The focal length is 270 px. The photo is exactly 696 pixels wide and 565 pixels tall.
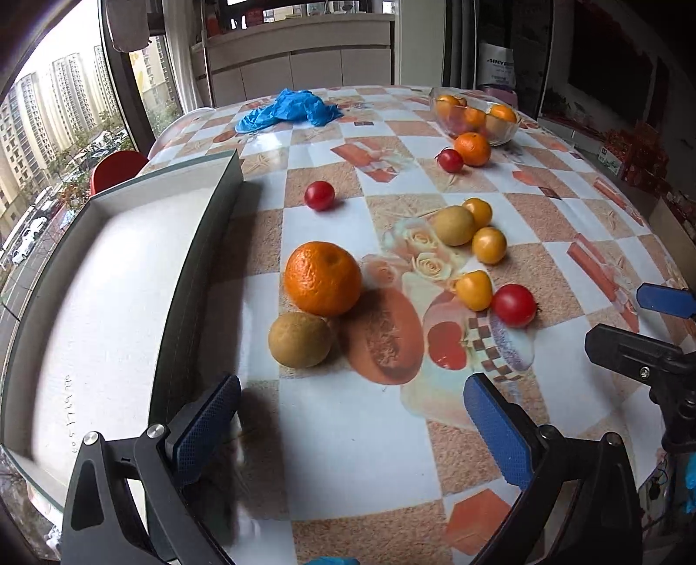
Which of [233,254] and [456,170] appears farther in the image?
[456,170]

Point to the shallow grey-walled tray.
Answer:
(108, 278)

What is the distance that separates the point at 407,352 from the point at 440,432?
41 millimetres

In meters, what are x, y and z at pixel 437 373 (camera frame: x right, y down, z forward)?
(0.040, 0.035, 0.116)

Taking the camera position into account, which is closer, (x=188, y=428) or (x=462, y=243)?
(x=188, y=428)

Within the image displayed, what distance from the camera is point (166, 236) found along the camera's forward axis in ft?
0.589

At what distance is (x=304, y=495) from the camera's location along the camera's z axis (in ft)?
0.283

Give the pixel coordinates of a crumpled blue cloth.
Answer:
(289, 111)

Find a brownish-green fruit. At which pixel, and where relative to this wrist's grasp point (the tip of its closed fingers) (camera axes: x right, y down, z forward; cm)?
(299, 339), offset (-2.0, -1.8, -2.5)

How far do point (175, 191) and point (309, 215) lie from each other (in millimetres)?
163

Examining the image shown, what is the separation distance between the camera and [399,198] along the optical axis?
7.59 inches

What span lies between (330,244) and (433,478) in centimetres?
11.4

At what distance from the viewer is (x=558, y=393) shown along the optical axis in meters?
0.102

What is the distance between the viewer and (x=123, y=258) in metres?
0.168

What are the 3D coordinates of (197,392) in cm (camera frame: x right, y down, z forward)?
(-7.7, 4.7, 11.2)

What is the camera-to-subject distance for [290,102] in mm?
305

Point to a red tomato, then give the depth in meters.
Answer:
[513, 304], 0.117 meters

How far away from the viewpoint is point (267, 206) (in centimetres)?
19.6

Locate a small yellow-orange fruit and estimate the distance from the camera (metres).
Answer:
[473, 290], 0.128 metres

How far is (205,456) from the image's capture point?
70 millimetres

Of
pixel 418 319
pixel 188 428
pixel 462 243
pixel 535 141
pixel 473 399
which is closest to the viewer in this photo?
pixel 188 428

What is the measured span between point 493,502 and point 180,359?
15.9 centimetres

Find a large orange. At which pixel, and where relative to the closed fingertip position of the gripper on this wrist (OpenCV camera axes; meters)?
(322, 278), offset (-0.012, -0.043, -0.016)
